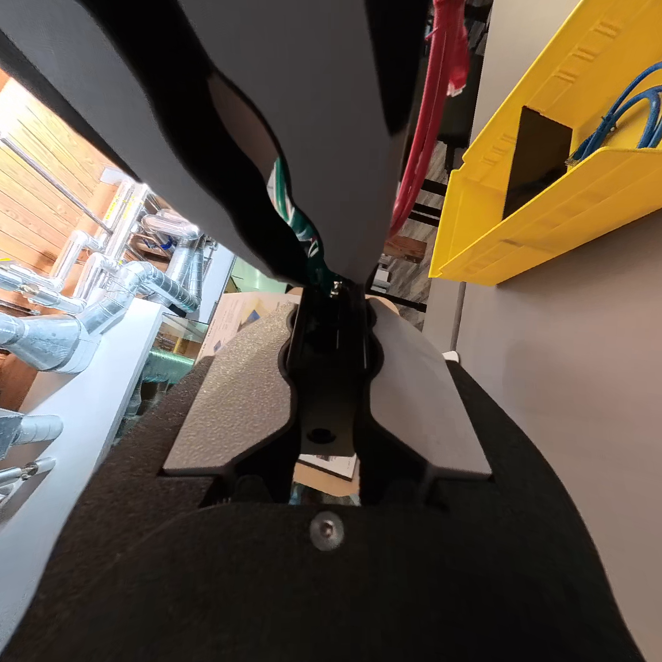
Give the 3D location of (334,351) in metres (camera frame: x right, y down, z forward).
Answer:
(0.001, 0.006, 0.090)

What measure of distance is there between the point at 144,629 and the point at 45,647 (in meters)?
0.014

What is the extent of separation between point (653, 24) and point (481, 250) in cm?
24.4

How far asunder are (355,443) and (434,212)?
7.288 feet

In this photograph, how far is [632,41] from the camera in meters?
0.289

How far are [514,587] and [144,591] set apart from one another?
0.054 m

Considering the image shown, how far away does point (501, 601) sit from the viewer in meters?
0.043

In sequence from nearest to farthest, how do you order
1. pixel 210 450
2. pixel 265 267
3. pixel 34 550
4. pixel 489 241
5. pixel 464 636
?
pixel 464 636
pixel 210 450
pixel 265 267
pixel 489 241
pixel 34 550

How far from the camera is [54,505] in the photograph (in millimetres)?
2392

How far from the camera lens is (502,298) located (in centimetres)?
45.1

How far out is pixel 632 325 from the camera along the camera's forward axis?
0.258 m

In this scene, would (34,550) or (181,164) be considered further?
(34,550)

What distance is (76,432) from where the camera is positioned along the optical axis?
8.213 feet

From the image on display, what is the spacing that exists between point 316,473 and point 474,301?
40.3 cm

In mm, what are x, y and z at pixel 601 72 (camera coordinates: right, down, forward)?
(301, -289, 319)

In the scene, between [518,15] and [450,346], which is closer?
[450,346]

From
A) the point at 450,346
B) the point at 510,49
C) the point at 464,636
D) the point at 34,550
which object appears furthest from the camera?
the point at 34,550

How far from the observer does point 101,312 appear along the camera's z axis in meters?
2.507

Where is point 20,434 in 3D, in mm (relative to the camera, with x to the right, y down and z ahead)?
(-2214, 731, 2126)

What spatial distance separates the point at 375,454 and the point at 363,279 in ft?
0.171

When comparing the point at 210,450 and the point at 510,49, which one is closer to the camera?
the point at 210,450

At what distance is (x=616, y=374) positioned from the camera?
26.1 centimetres

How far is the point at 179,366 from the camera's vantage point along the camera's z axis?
4562mm
